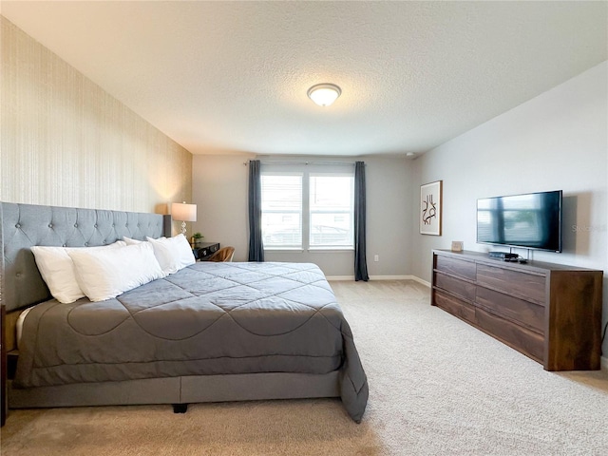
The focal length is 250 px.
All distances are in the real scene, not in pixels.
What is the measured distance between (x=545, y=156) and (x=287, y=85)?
8.81ft

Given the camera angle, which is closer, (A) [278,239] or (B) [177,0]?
(B) [177,0]

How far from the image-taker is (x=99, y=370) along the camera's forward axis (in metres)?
1.46

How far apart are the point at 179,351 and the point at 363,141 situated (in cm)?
370

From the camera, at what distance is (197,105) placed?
110 inches

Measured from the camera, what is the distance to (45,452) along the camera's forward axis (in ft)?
4.13

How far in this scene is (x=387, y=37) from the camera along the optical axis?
5.77 feet

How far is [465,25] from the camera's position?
1647 mm

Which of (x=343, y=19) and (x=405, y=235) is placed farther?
(x=405, y=235)

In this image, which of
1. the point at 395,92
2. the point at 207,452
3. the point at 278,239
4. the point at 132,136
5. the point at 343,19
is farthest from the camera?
the point at 278,239

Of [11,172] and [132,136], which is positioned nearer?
[11,172]

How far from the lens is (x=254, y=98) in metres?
2.61

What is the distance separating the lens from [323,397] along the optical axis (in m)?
1.62

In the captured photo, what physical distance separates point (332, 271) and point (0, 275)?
4.38 meters

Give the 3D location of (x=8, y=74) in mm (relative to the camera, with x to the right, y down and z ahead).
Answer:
(-1926, -998, 1622)

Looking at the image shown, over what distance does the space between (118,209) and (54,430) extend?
78.8 inches

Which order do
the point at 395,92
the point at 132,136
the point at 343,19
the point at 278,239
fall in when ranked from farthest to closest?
the point at 278,239 > the point at 132,136 > the point at 395,92 > the point at 343,19

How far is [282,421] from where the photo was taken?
4.85 feet

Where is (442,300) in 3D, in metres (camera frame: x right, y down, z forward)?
(1.89, 0.99, 3.41)

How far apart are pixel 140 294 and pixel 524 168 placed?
3.91m

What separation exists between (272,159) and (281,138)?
1.08 meters

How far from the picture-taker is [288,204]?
198 inches

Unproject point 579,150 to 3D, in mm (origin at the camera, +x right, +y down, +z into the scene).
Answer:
(2465, -694, 2234)
